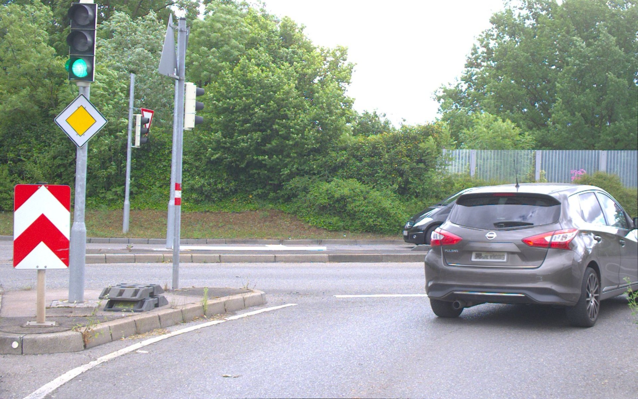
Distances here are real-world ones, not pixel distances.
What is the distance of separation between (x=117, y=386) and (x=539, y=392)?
10.3 feet

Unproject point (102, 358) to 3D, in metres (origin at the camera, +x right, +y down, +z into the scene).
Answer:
(-1.82, 1.37, 9.63)

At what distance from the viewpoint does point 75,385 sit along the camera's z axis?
846cm

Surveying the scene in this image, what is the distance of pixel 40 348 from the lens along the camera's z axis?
9.73m

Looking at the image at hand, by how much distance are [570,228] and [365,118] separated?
76.7 feet

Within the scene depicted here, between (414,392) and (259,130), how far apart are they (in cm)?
2433

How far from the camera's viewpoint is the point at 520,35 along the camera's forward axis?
70169 mm

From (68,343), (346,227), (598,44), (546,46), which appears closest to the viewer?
(68,343)

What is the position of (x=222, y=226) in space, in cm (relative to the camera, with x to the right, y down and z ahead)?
(-261, 85, 3147)

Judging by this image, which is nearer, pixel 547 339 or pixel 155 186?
pixel 547 339

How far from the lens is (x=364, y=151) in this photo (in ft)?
108

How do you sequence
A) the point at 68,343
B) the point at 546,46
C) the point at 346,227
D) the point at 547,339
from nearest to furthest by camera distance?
the point at 68,343, the point at 547,339, the point at 346,227, the point at 546,46

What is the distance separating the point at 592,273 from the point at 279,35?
2345 centimetres

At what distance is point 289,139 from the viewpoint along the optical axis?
106ft

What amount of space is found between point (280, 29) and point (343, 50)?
2020 millimetres

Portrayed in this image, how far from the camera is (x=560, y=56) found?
58078 mm

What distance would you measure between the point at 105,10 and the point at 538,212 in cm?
3243

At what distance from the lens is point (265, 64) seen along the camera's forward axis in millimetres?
32540

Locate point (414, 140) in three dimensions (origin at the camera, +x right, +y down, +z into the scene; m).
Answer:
(2.77, -1.55, 32.48)

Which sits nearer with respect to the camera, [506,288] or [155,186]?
[506,288]

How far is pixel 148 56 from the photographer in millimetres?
34089

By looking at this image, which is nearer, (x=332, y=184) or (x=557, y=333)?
(x=557, y=333)

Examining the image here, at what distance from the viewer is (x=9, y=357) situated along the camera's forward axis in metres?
9.62
